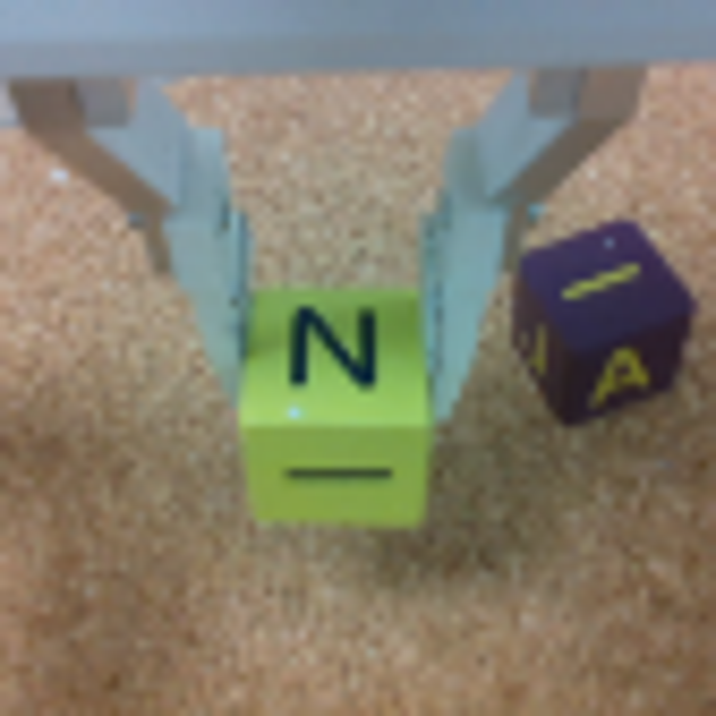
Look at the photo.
What is the true 3D distance from the spot at pixel <21, 183> to the spot at pixel <38, 507>?
Answer:
13.8 cm
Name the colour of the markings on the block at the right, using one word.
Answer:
Yellow
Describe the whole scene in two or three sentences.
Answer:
A gripper with two pale fingers reaches down from the top of the view and is positioned around a lime green block marked with a dark letter N and a line. To the right, a dark purple block with yellow markings rests on a speckled tan surface. The picture is somewhat blurry.
Measure the straight-line distance from the dark purple block located at <600, 336> to the spot at pixel <21, 251>.
Answer:
20.0 cm
How far back from the lens is the spot at pixel <38, 507>?
Answer:
24.8 cm
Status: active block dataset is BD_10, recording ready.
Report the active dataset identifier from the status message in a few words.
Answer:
BD_10
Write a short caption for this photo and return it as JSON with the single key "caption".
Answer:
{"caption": "A gripper around one block with another block nearby"}
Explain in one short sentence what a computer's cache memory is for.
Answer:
Cache memory keeps frequently used data close to the processor so it can be accessed quickly.
Please report the distance between the lens and the dark purple block located at <600, 336>.
Answer:
21.8 cm
